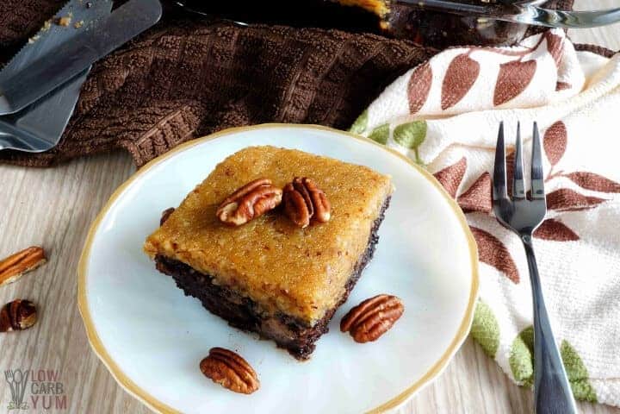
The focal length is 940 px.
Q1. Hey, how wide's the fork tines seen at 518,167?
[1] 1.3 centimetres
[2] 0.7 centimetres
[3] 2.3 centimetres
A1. [3] 2.3 centimetres

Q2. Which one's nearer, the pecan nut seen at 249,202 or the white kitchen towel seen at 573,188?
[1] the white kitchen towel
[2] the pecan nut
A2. [2] the pecan nut

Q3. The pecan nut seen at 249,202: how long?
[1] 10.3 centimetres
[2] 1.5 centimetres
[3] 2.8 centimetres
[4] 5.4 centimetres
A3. [3] 2.8 centimetres

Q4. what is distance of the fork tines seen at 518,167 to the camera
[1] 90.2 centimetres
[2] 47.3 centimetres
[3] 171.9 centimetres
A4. [2] 47.3 centimetres

